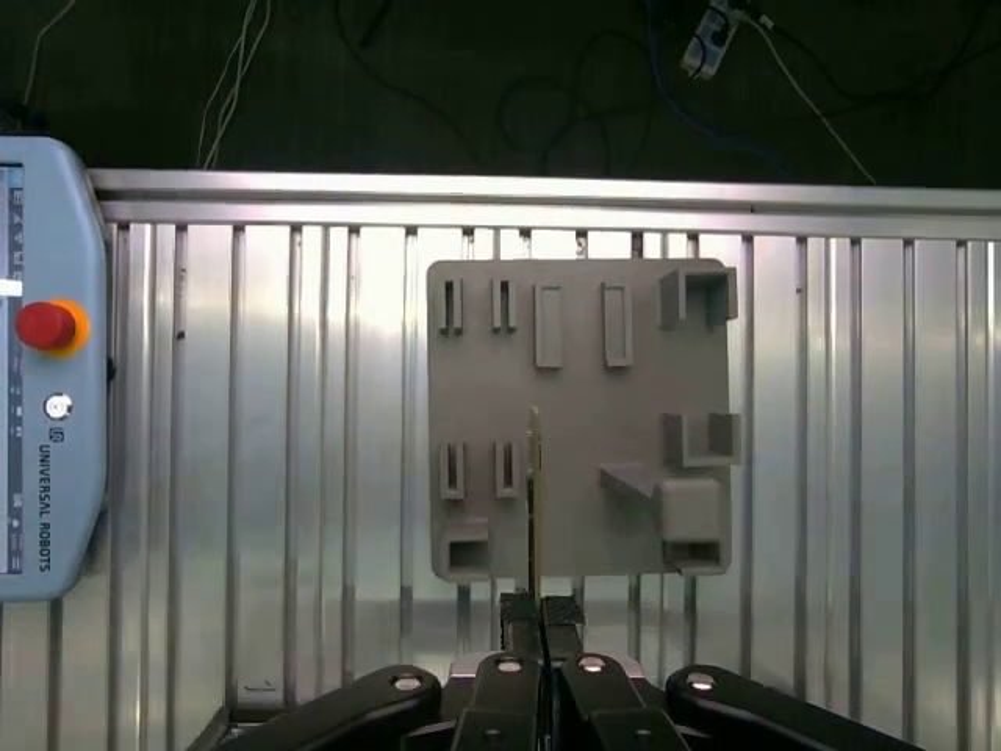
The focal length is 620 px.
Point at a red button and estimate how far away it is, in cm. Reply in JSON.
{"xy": [47, 327], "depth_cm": 37.0}
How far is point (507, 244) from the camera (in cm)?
43.4
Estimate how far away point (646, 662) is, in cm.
43.1
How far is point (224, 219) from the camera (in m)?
0.427
